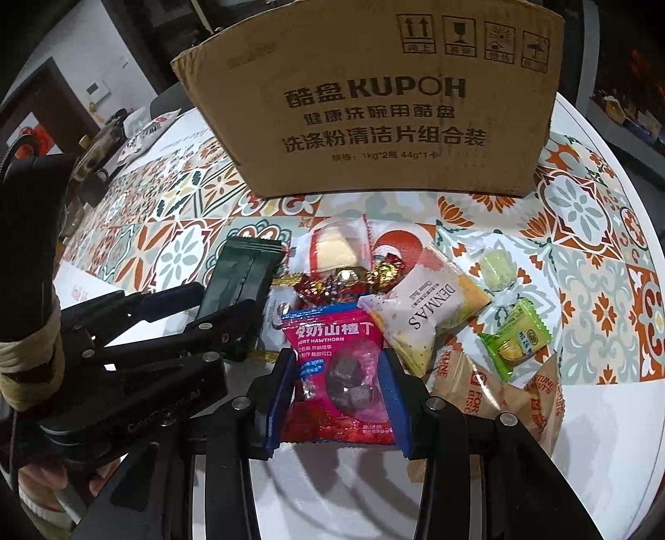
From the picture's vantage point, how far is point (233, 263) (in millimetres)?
172

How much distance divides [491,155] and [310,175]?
0.13 metres

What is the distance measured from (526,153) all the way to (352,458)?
21.2 cm

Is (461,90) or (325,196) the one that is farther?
(325,196)

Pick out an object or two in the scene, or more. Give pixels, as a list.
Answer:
- dark doorway [37, 104]
- small panel [96, 89]
- pale wall [70, 67]
- round white table [624, 415]

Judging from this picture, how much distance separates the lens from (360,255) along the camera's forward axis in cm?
15.6

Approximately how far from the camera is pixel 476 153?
0.13 meters

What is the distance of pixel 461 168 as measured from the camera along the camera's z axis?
0.480 feet

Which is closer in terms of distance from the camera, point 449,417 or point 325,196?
point 449,417

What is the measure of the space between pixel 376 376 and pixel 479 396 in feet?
0.15

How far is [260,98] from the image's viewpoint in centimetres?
11.9

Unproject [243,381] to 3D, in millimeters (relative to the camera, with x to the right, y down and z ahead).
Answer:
(-59, 60, 146)

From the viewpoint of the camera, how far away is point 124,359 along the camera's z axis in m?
0.08

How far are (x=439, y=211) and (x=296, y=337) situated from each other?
128 mm

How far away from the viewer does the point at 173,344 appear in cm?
9.3

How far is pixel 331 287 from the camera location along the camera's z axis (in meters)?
0.15

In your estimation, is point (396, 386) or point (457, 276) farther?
point (457, 276)

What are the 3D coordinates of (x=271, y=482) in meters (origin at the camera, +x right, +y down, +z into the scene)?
(-0.038, 0.114, 0.114)
